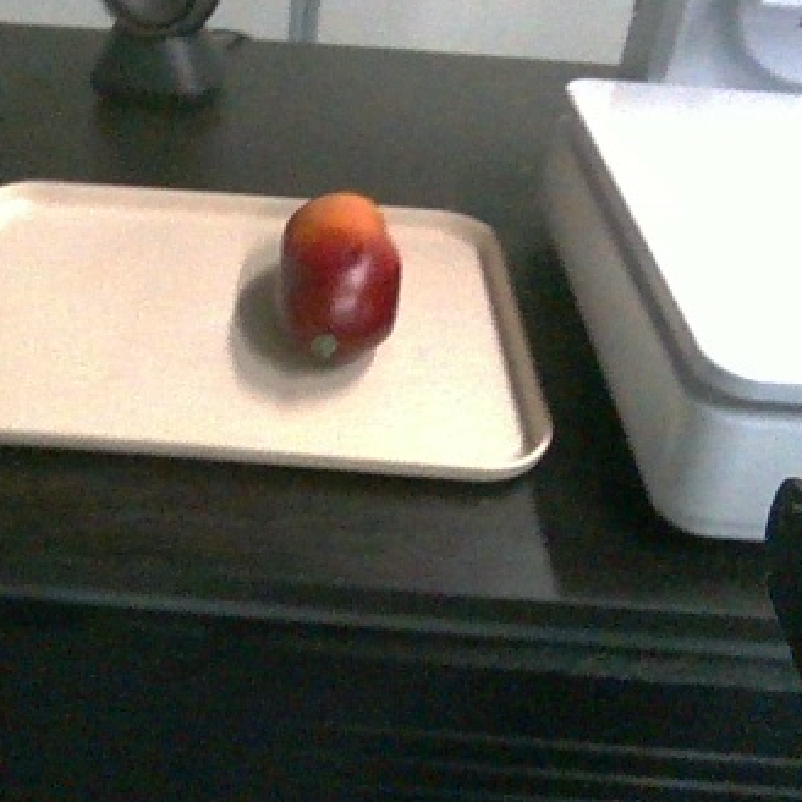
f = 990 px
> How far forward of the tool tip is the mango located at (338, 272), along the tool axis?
320 millimeters
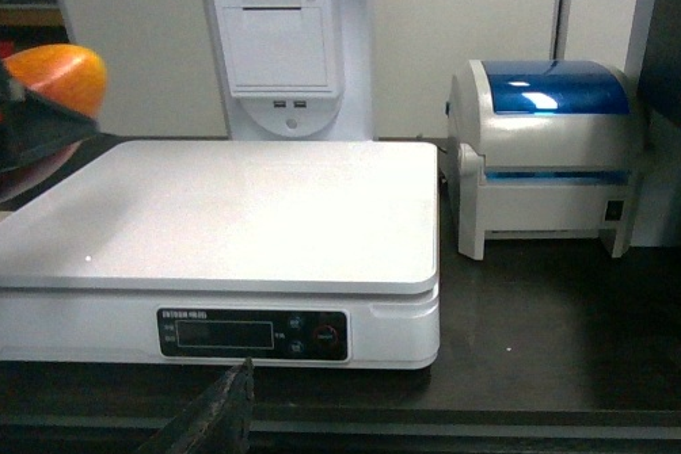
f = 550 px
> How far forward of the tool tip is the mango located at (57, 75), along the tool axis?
247 millimeters
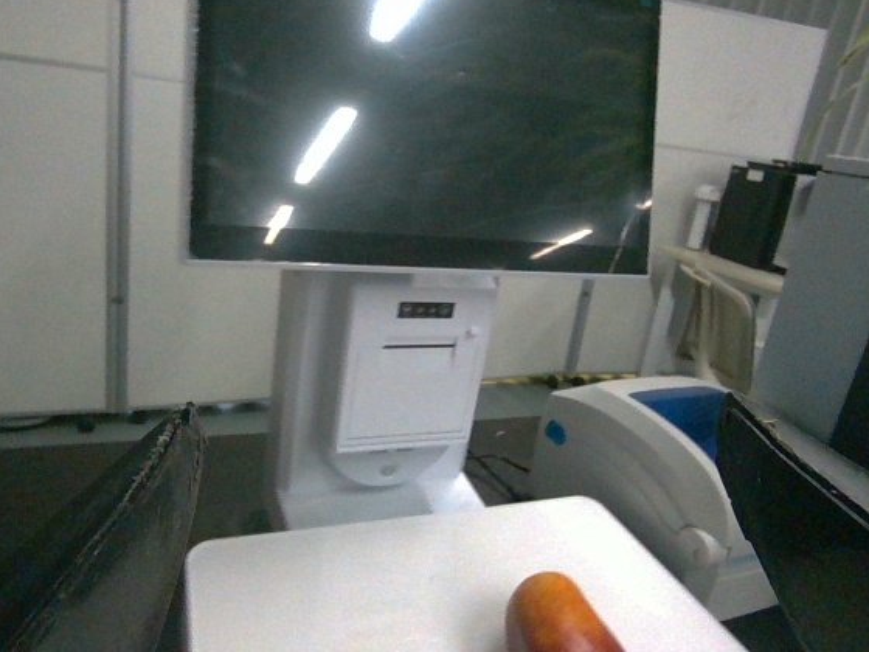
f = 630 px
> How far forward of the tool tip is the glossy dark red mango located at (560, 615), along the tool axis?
130 millimeters
